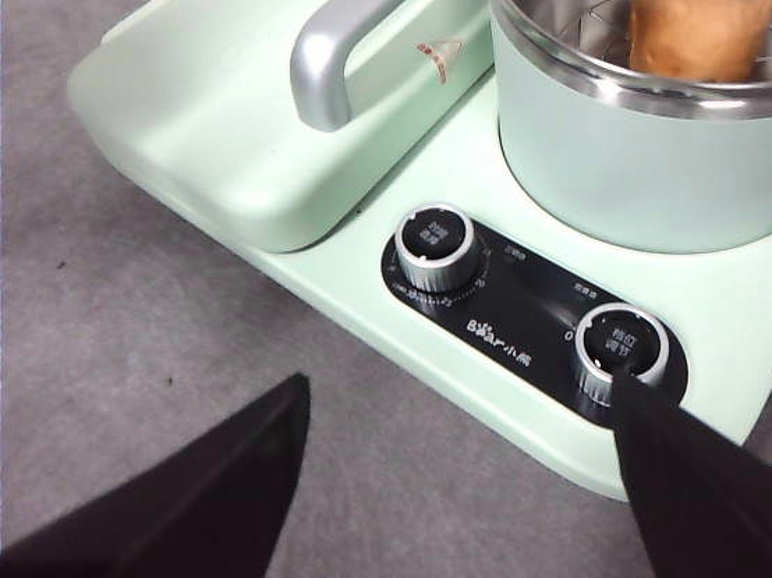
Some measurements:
Relative to where the hand is now, is the orange-brown potatoes seen at x=697, y=0 left or right?
A. left
B. right
Answer: B. right
how much further forward from the gripper tips to the steamer seen at x=655, y=176
A. 73 mm
B. 115 mm
C. 282 mm
D. 180 mm
Answer: B. 115 mm
From the hand camera, give the orange-brown potatoes seen at x=697, y=0's vertical offset from the gripper centerline.
A. 71 mm up
B. 71 mm down
Answer: A. 71 mm up
Along the direction of approach, how far does the orange-brown potatoes seen at x=697, y=0 lie ahead of the tips?
A. 231 mm
B. 147 mm
C. 93 mm
Answer: B. 147 mm
